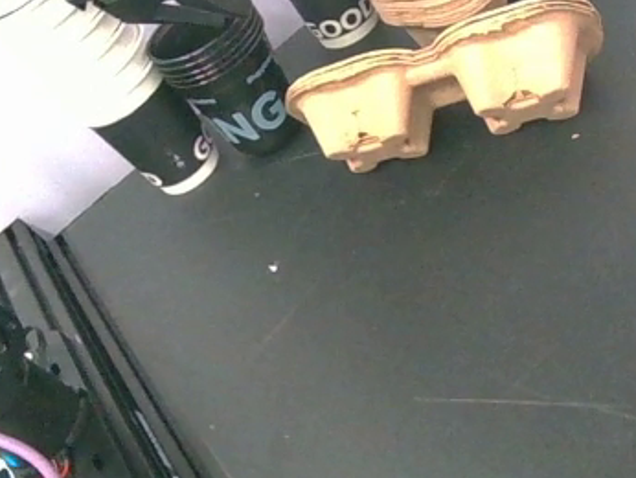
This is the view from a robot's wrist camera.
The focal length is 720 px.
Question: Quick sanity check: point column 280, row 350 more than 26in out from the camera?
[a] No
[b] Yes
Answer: a

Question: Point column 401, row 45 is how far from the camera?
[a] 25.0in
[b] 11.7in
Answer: a

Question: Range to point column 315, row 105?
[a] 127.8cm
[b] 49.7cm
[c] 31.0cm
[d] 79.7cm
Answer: b

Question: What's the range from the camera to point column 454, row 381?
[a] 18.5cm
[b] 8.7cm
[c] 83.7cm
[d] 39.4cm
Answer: d

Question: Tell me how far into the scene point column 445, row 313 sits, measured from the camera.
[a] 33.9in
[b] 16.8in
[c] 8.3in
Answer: b

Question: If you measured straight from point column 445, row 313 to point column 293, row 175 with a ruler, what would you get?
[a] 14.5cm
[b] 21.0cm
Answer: b

